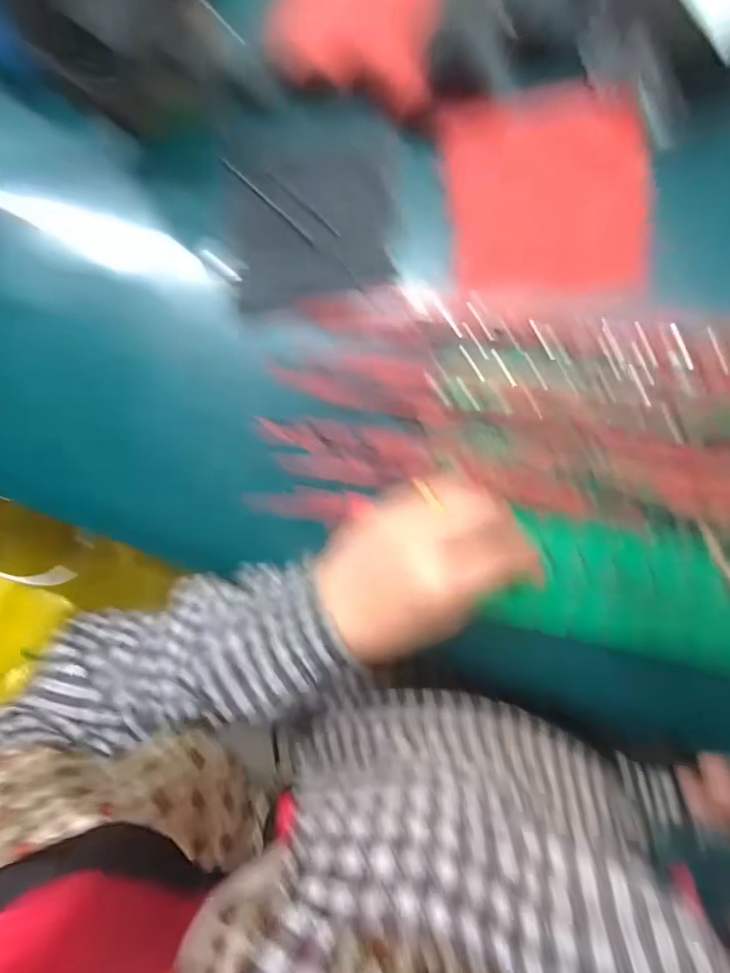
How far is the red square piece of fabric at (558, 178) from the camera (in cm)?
32.4
